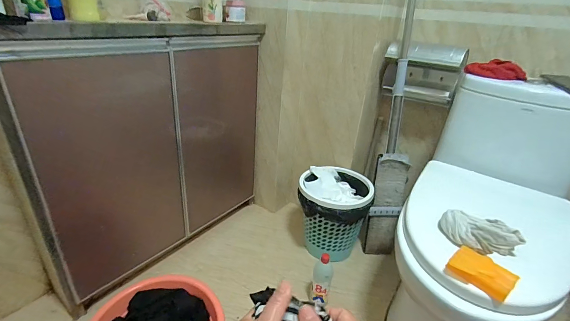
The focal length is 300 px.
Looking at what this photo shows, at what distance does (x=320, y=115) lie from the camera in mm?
1197

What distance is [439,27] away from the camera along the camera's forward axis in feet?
3.407

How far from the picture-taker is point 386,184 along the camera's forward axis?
1.079m

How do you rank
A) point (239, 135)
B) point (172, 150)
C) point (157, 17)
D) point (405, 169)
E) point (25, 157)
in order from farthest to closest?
point (239, 135), point (405, 169), point (172, 150), point (157, 17), point (25, 157)

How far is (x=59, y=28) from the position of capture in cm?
59.8

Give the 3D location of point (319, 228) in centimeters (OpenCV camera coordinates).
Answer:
(12.4, 24.6, 107.7)

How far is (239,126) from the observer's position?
1.216 meters

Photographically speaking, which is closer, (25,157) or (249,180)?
(25,157)

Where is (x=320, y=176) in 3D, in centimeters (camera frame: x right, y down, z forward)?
(13.3, 6.2, 112.5)

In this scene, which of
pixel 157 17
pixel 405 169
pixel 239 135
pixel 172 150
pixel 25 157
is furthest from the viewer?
pixel 239 135

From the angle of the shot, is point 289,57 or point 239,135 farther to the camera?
point 239,135

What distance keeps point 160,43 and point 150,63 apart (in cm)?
6.4

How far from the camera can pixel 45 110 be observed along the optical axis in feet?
2.149

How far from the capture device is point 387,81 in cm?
115.4

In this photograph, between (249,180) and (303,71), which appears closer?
(303,71)

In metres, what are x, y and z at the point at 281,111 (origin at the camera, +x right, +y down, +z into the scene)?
(-0.017, -0.192, 1.154)

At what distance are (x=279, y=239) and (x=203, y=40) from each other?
0.802m

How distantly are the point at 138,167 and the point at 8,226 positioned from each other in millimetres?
390

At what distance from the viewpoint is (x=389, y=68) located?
113.8cm

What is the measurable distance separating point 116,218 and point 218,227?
0.451 metres

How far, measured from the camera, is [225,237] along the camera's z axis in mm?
1217

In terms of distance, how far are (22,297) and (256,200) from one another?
0.887 meters

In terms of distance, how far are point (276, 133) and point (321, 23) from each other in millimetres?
438
